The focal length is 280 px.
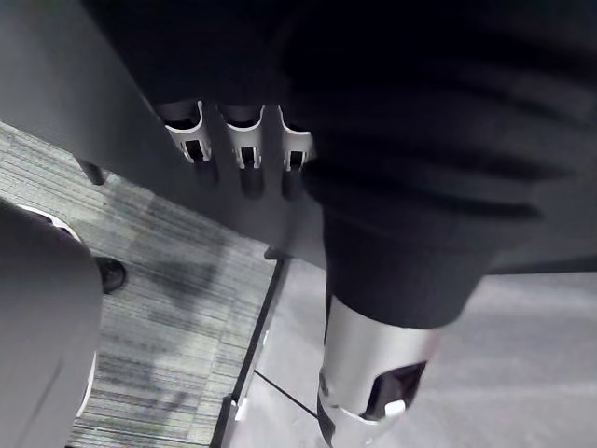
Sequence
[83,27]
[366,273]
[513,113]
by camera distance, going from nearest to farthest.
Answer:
[513,113], [366,273], [83,27]

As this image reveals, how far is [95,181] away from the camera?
54.1cm

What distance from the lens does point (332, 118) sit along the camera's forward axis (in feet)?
0.166

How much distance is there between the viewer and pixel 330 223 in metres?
0.065

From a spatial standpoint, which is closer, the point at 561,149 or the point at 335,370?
the point at 561,149

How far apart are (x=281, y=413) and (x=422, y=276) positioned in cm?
60.6

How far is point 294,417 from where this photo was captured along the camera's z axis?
0.509 m

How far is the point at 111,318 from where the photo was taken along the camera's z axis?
0.559 metres

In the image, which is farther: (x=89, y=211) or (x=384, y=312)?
(x=89, y=211)

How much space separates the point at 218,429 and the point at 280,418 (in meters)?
0.196

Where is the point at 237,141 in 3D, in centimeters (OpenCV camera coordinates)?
(-2.7, -3.6, 11.1)

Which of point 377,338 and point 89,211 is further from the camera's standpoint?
point 89,211

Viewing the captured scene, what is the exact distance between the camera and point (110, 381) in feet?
1.821

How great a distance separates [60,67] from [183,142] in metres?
0.125

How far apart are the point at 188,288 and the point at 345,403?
606mm

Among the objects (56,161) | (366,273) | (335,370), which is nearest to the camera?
(366,273)

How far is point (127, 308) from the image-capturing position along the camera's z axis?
1.875 feet

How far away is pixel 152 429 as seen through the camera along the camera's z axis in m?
0.585

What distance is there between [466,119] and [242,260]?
0.670 metres

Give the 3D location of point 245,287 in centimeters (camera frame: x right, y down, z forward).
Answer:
(-14.7, 13.5, 68.1)

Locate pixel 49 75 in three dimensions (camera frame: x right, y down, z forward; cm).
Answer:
(-15.5, -9.5, 16.7)

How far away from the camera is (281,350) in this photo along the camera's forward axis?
634 mm

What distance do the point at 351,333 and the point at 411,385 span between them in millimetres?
28
